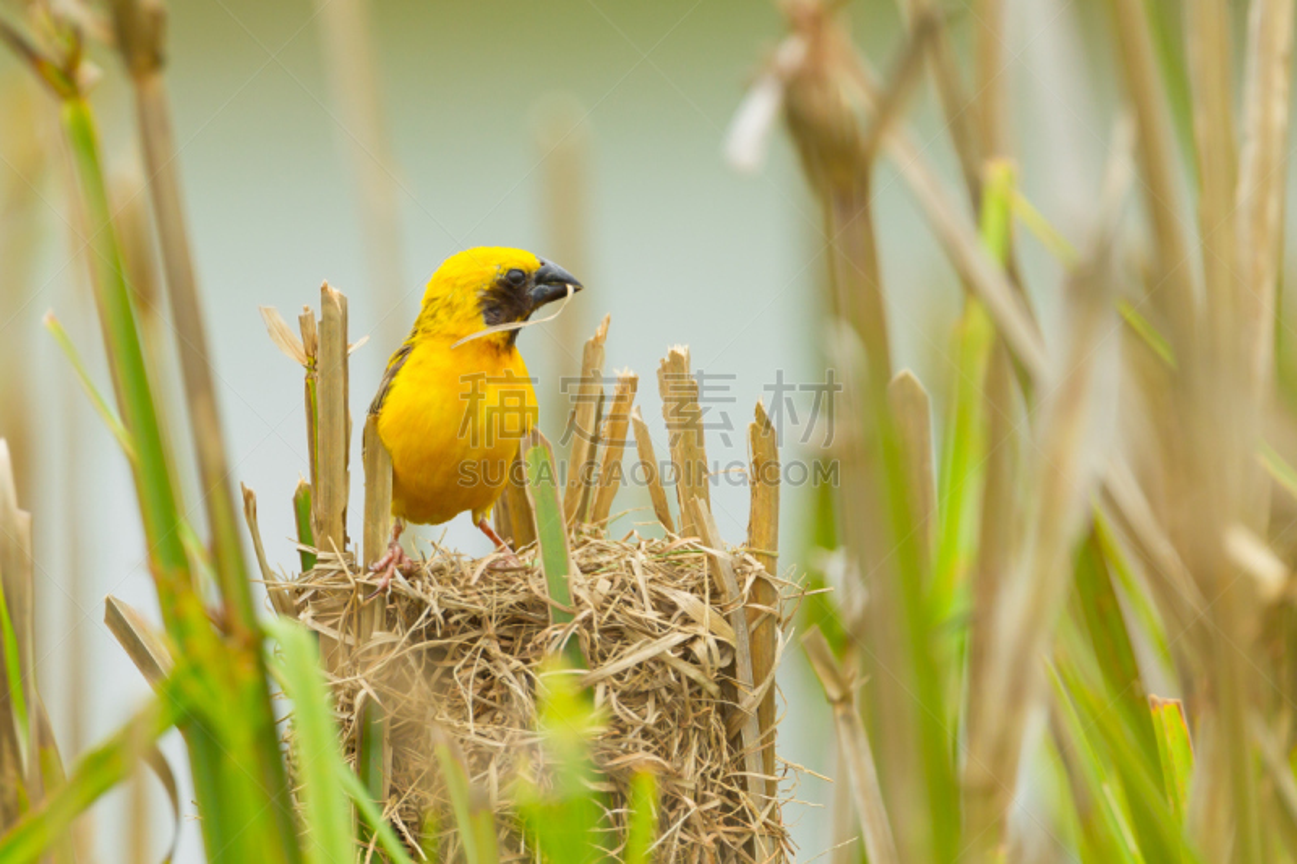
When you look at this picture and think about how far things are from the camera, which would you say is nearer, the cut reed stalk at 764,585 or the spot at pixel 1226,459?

The closer one is the spot at pixel 1226,459.

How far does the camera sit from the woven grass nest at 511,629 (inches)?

The depth is 13.9 in.

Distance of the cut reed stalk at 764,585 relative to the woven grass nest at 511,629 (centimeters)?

roughly 7.4 cm

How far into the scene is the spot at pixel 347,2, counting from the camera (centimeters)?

33.1 cm, roughly.

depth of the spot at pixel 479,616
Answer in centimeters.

That's 35.5 cm.

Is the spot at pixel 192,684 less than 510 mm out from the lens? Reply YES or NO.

YES.

